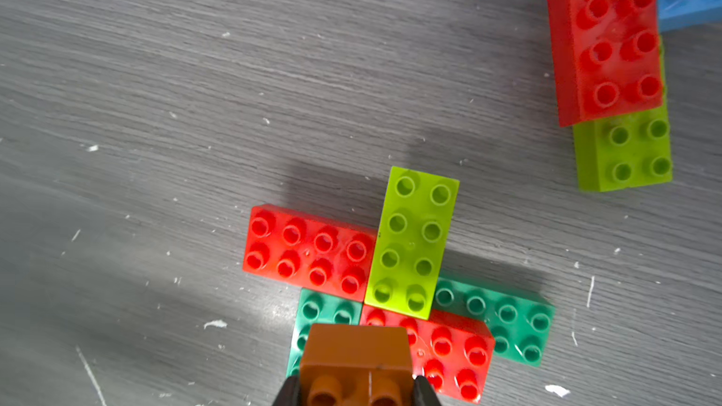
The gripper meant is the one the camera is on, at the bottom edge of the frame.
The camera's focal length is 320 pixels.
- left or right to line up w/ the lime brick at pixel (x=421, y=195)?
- I'm going with right.
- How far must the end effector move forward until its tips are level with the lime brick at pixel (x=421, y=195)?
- About 7.1 cm, forward only.
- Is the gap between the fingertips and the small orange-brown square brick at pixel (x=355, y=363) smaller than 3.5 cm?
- Yes
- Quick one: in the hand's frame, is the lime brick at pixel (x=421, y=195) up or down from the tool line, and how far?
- Shift 2.8 cm up.
